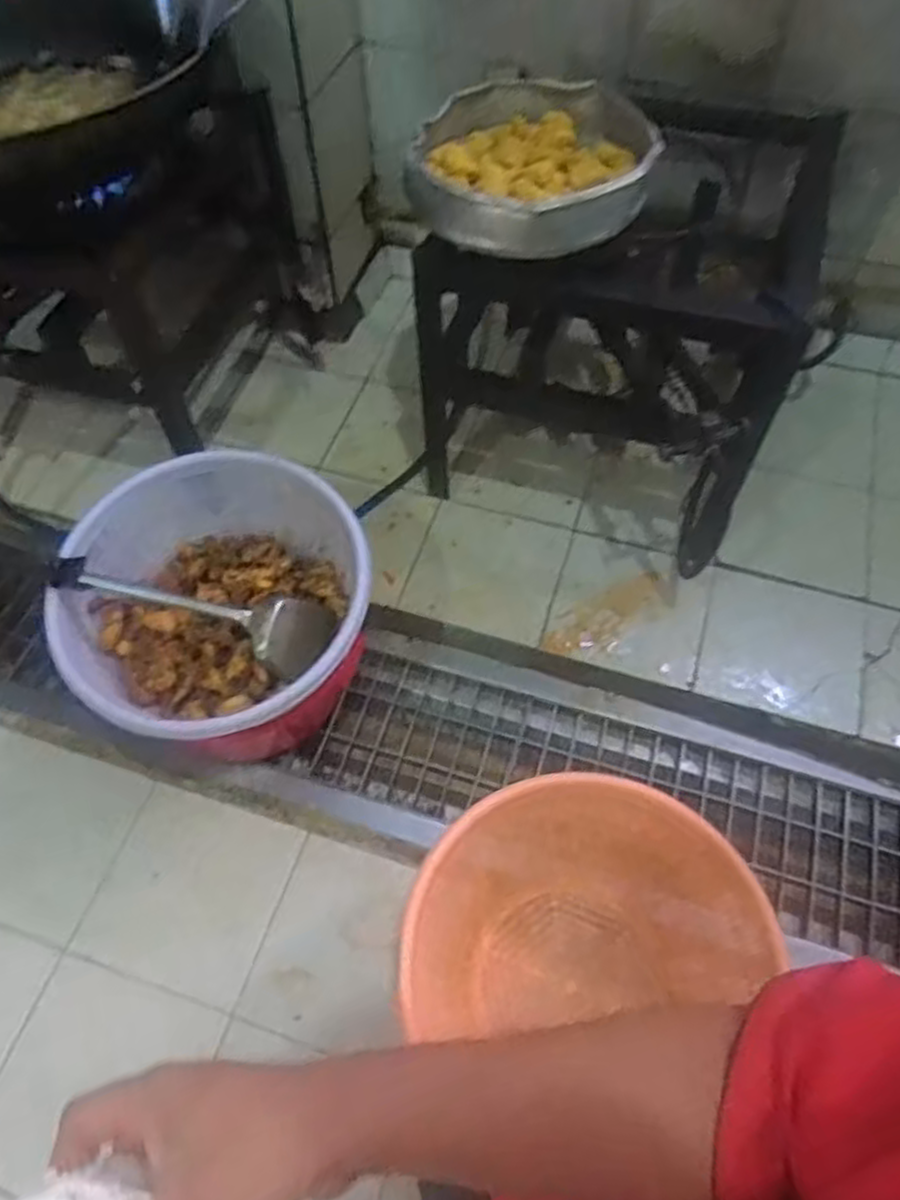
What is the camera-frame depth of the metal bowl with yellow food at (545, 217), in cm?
123.6
